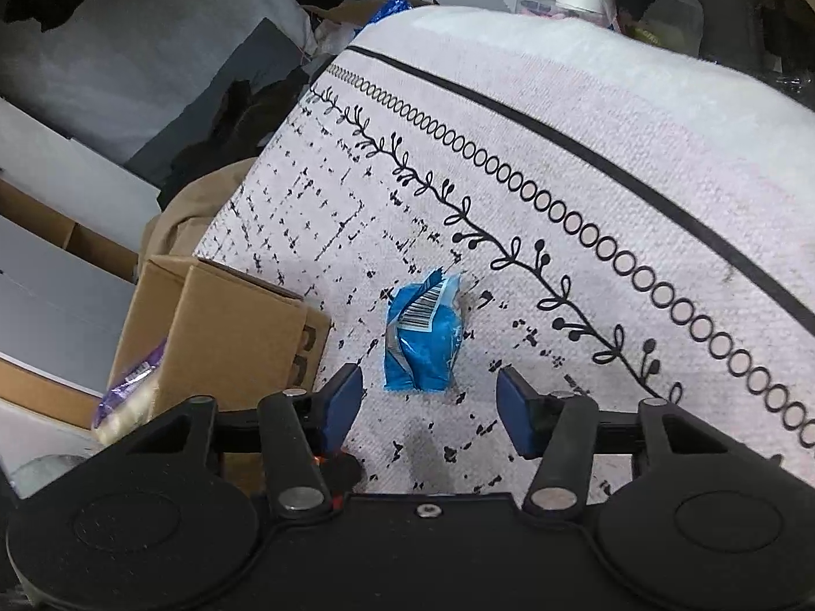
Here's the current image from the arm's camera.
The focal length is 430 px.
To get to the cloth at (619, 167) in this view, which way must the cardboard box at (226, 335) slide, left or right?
Right
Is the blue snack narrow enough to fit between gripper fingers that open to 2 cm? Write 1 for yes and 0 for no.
0
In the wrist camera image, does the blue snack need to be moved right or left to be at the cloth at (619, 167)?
Right
